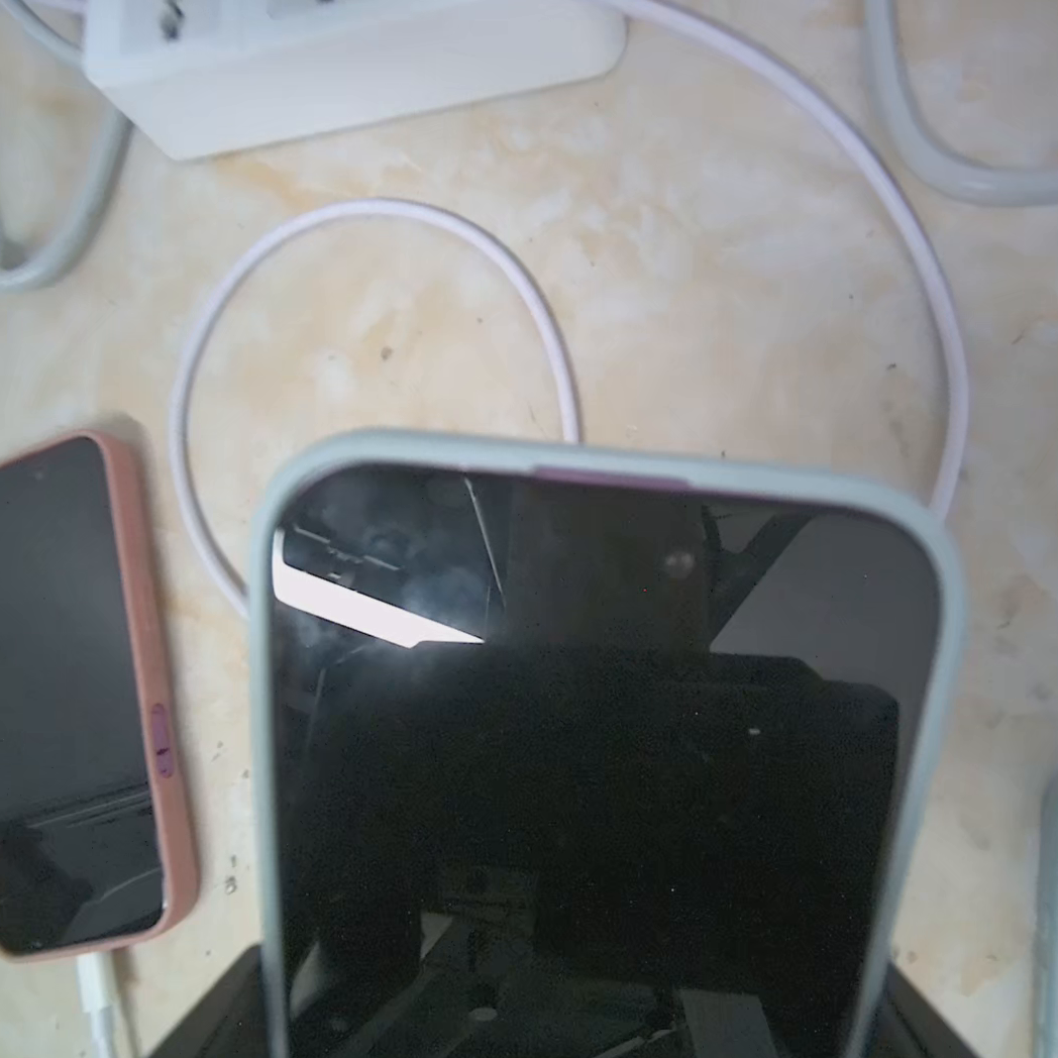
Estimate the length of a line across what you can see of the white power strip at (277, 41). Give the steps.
Real size ~ 16.1 cm
Edge pixels: (84, 41), (624, 41)
Size in pixels = 624 - 84 = 540 px
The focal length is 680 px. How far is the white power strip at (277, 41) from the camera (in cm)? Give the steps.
Depth = focal length * real size / size in pixels = 680 * 16.1 / 540 = 20.3 cm
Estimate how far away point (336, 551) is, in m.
0.065
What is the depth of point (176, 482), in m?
0.219
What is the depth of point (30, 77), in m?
0.248
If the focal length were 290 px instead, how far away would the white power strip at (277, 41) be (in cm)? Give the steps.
Depth = focal length * real size / size in pixels = 290 * 16.1 / 540 = 8.6 cm
